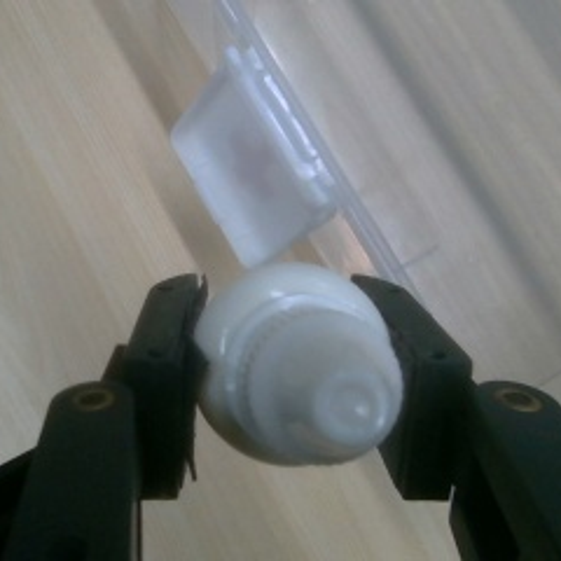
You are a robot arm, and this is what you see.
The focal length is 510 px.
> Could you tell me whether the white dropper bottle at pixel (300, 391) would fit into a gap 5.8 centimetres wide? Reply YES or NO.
YES
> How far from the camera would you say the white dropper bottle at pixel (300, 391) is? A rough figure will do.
Depth: 0.07 metres.
